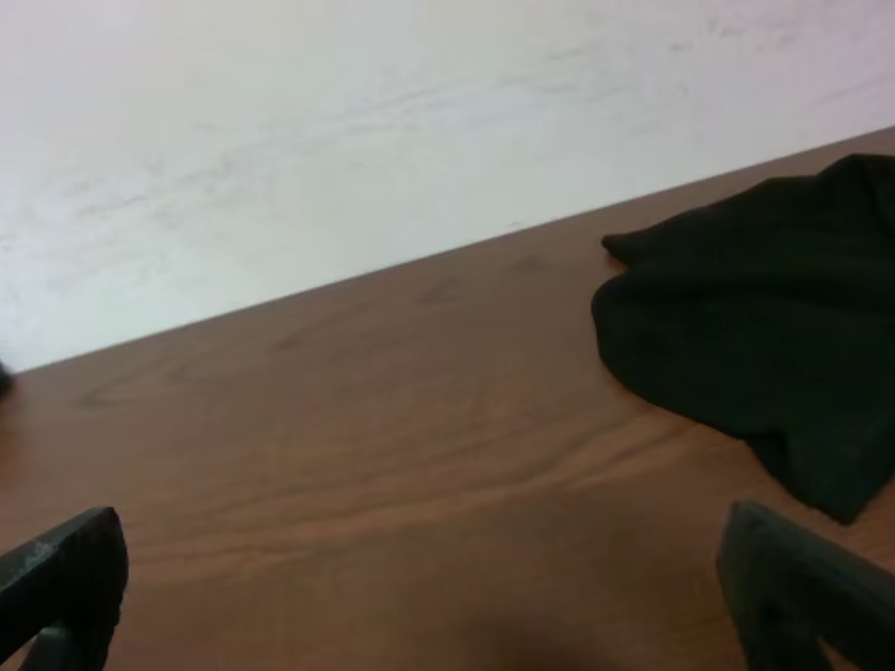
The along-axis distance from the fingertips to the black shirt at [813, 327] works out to 24 cm.
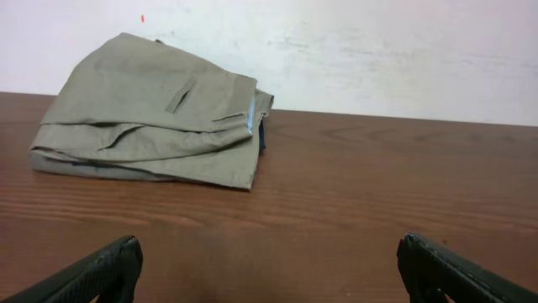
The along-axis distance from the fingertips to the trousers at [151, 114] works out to 27 cm.
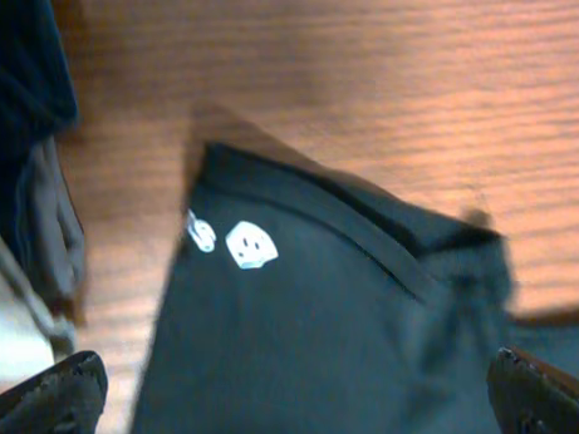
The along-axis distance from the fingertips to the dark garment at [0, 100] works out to 5 cm.
